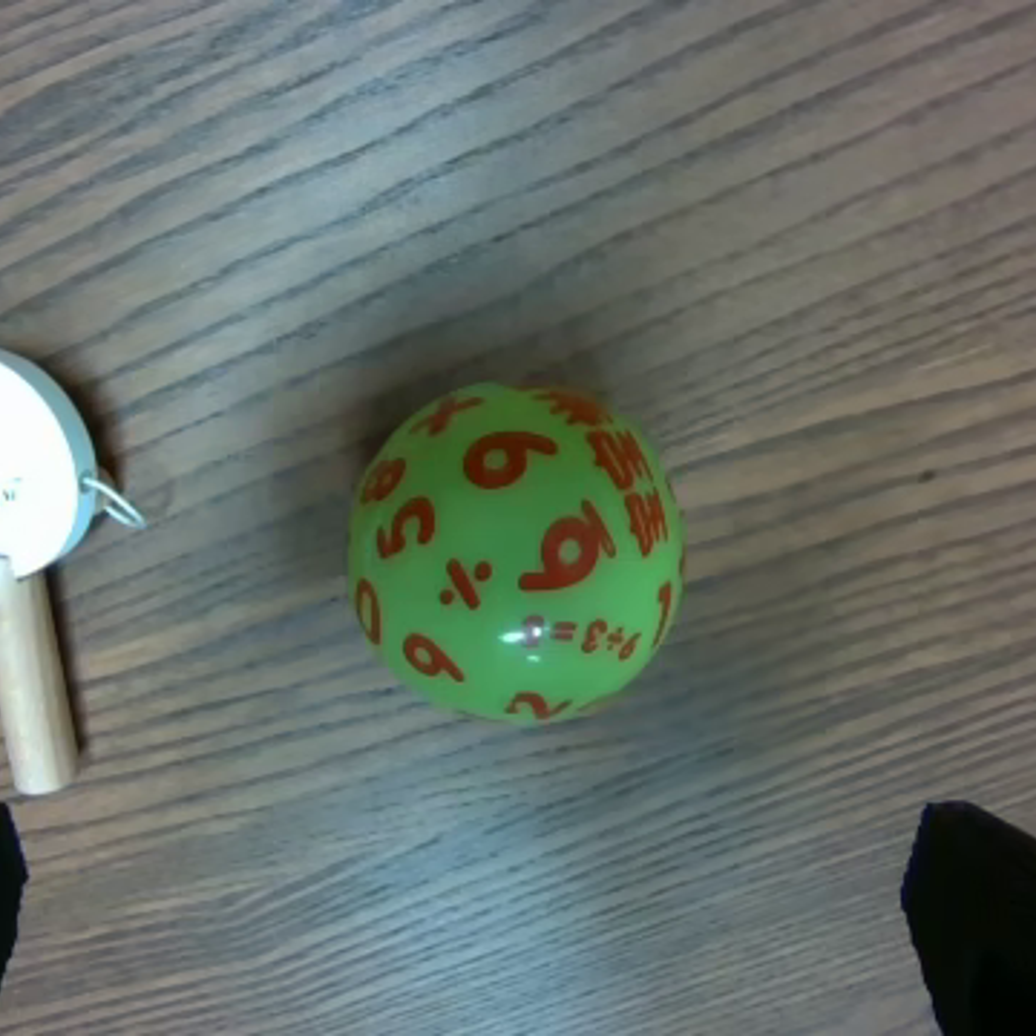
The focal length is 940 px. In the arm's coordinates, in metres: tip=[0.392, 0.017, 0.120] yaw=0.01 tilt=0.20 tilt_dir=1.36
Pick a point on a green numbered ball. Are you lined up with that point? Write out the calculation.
Green numbered ball: at (519, 516)
Where the gripper would land: (433, 633)
Gap right in the picture: about 0.014 m
Gap up in the picture: about 0.020 m
Picture right, in the arm's axes = (cos(yaw), sin(yaw)) = (cos(0.01), sin(0.01)) = (1.000, 0.010)
Picture up, in the arm's axes = (-sin(yaw), cos(yaw)) = (-0.010, 1.000)
Move = gap right * picture right + gap up * picture up = 0.014 * (1.000, 0.010) + 0.020 * (-0.010, 1.000) = (0.014, 0.020) m
Target = tip + move = (0.392, 0.017) + (0.014, 0.020) = (0.406, 0.037) m
Length of the move = sqrt(0.014^2 + 0.020^2) = 0.024 m
Lined up (within 0.02 m)? 0.024 >= 0.02, so no
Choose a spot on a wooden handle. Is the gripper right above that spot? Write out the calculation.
Wooden handle: at (12, 600)
Where the gripper would land: (433, 633)
Gap right in the picture: about -0.092 m
Gap up in the picture: about -0.011 m, ignoring height (the point only appears above the landing spot because of the viewpoint)
Picture right, in the arm's axes = (cos(yaw), sin(yaw)) = (cos(0.01), sin(0.01)) = (1.000, 0.010)
Picture up, in the arm's axes = (-sin(yaw), cos(yaw)) = (-0.010, 1.000)
Move = gap right * picture right + gap up * picture up = -0.092 * (1.000, 0.010) + (-0.011) * (-0.010, 1.000) = (-0.092, -0.012) m
Target = tip + move = (0.392, 0.017) + (-0.092, -0.012) = (0.300, 0.005) m
Length of the move = sqrt((-0.092)^2 + (-0.012)^2) = 0.093 m
Lined up (within 0.02 m)? 0.093 >= 0.02, so no
